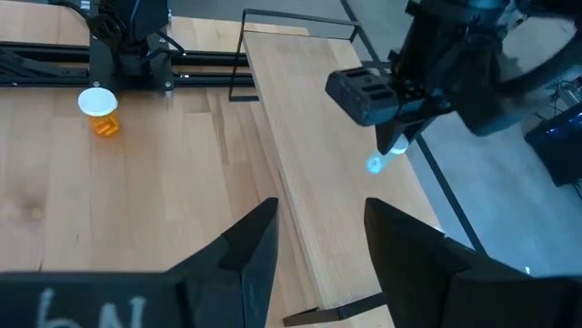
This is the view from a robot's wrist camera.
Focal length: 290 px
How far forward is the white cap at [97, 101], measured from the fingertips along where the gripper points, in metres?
0.312 metres

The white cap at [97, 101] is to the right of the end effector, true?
No

